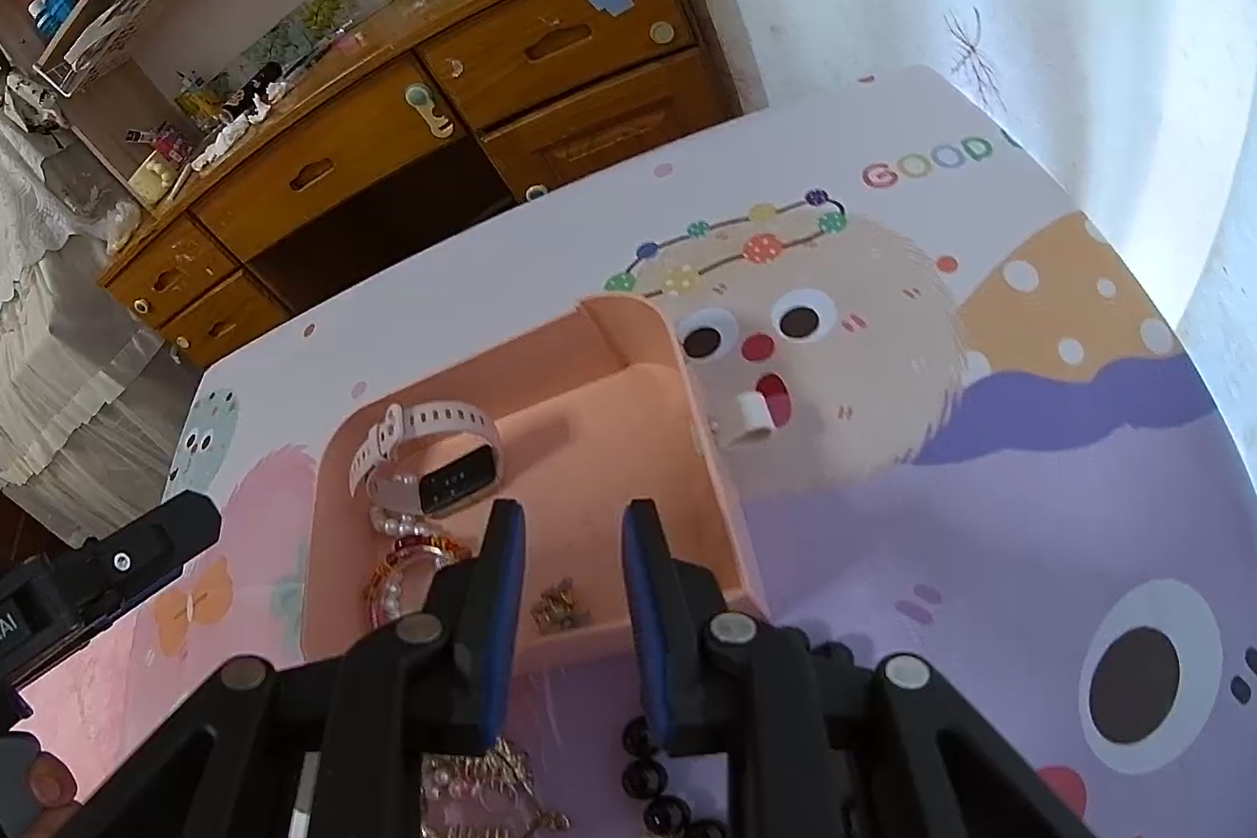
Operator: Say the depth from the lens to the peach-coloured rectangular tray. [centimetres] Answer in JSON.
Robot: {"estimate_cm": 26.6}
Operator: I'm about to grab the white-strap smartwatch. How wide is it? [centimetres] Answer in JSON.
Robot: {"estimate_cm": 6.8}
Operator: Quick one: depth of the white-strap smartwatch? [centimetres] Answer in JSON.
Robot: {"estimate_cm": 27.2}
